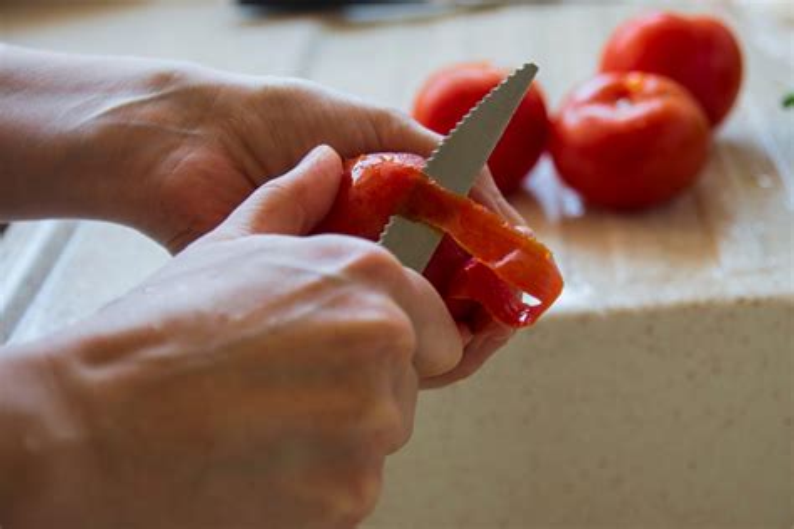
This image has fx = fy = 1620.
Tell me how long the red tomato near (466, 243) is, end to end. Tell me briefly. Taking its longest dimension, the red tomato near (466, 243) measures about 82 mm.
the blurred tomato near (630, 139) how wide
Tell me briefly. The breadth of the blurred tomato near (630, 139) is about 71 mm.
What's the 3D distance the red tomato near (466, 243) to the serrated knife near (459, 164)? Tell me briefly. Straight-line distance, the red tomato near (466, 243) to the serrated knife near (459, 164): 28 mm.
